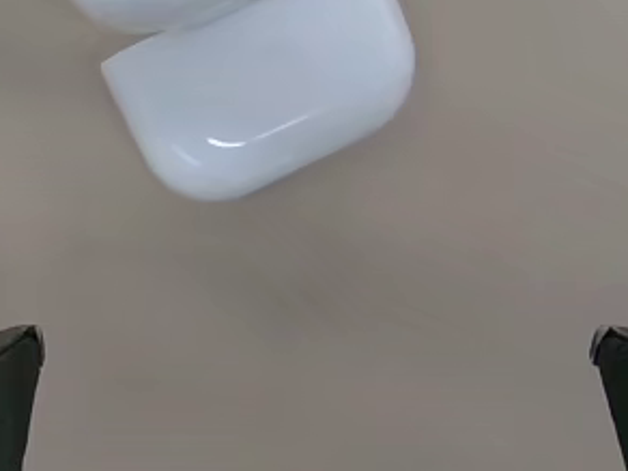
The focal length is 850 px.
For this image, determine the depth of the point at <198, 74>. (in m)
0.130 meters
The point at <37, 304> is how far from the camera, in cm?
14.3 centimeters
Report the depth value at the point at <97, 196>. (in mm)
144 millimeters
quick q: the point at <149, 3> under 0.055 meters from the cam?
no
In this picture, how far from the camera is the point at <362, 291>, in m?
0.158 meters
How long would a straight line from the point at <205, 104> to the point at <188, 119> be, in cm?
0.4 centimeters
